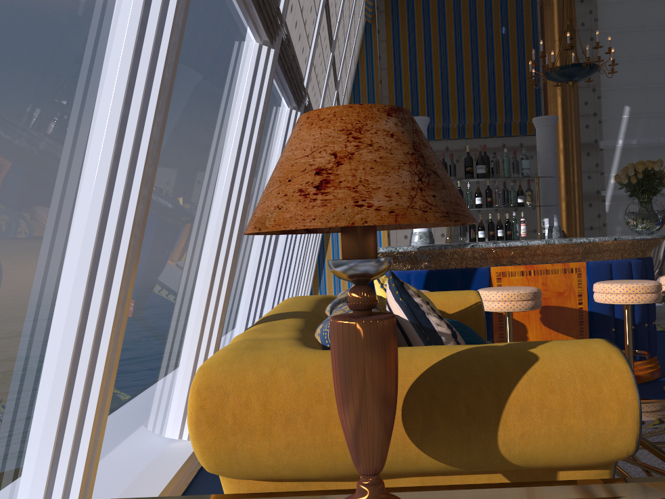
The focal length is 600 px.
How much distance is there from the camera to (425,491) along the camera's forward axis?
1.28 m

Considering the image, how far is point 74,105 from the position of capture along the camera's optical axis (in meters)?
19.6

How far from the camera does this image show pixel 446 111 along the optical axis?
1051 cm

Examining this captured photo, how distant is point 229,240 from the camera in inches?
126

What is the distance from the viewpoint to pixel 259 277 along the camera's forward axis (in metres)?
4.70

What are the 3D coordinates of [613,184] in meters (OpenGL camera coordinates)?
(4.92, 1.14, -10.40)

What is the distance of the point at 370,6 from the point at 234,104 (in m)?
8.00

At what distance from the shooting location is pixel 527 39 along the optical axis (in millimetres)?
10441

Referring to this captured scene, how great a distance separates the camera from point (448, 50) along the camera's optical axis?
1049 cm

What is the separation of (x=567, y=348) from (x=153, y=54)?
1.34 meters

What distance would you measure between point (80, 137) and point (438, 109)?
1342 cm

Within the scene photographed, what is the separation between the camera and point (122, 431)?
7.60ft

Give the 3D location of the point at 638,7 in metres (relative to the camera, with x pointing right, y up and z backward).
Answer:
(5.33, 4.22, -10.36)

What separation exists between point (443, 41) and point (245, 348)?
10060 millimetres

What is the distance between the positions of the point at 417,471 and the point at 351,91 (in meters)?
9.92

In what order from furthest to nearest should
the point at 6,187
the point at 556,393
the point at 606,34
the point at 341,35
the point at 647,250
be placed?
the point at 6,187, the point at 606,34, the point at 341,35, the point at 647,250, the point at 556,393

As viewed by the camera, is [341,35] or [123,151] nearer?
[123,151]

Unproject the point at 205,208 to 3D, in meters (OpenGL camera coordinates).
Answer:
(-4.28, 1.39, -20.34)

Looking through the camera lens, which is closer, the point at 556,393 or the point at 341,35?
the point at 556,393

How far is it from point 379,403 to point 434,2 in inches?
417

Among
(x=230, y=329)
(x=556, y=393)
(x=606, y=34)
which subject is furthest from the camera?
(x=230, y=329)

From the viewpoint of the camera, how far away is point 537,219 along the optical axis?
213 inches

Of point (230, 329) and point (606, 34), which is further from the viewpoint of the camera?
point (230, 329)
